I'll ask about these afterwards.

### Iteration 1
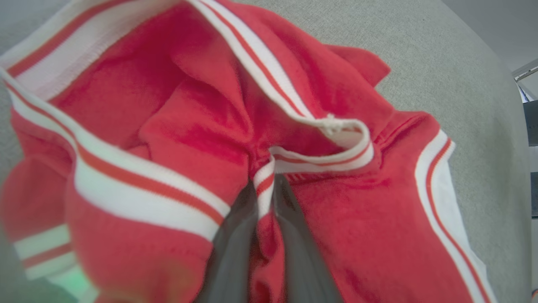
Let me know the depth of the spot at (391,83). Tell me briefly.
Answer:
Somewhere near 18 cm.
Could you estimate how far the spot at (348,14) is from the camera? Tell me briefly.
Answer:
That's 21 cm.
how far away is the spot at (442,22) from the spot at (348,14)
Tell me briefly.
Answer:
Around 18 cm.
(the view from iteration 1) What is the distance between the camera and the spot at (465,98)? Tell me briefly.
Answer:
I'd say 21 cm.
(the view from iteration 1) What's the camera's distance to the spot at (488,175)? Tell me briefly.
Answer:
It's 18 cm away.

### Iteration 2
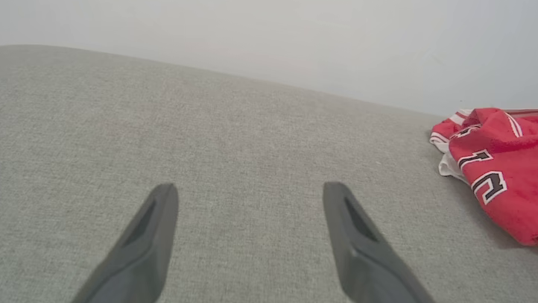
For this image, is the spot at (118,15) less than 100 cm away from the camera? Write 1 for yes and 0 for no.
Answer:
1
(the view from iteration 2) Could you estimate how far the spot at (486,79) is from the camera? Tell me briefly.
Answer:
Its depth is about 70 cm.
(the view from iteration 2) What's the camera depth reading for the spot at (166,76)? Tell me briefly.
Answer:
Approximately 41 cm.
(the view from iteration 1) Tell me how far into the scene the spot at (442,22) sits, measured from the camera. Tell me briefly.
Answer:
Close to 28 cm.
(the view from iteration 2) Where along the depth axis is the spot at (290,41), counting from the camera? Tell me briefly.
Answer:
It's 65 cm away.
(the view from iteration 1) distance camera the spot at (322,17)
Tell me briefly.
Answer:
Depth: 20 cm.
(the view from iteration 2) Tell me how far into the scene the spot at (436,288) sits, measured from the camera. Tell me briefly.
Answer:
Close to 24 cm.
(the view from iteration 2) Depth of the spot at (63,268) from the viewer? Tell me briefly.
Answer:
Estimated at 20 cm.
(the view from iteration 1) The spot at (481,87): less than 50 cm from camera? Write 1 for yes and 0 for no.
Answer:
1
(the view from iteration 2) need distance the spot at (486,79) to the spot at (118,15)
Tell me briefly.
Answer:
Looks like 69 cm.
